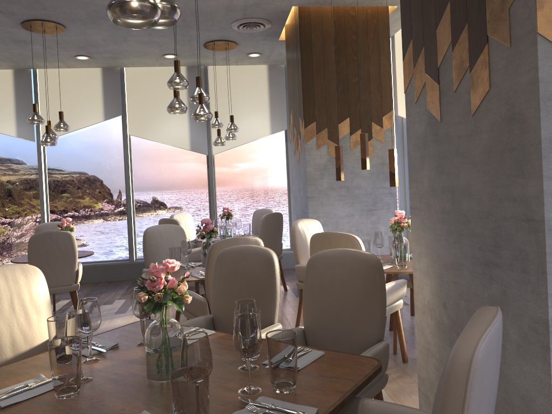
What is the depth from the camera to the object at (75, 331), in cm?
168.0
